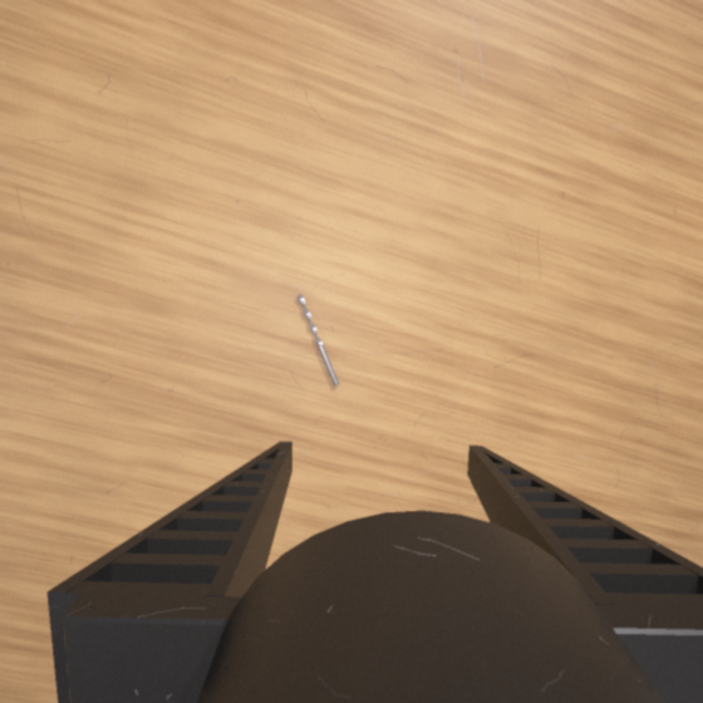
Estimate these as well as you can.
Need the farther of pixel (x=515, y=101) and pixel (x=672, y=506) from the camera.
Pixel (x=672, y=506).
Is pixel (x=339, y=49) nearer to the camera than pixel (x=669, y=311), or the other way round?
Pixel (x=339, y=49).
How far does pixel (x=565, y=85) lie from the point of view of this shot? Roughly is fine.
27 centimetres.
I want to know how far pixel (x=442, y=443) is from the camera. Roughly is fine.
29 centimetres.
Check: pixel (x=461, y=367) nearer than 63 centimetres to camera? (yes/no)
Yes.
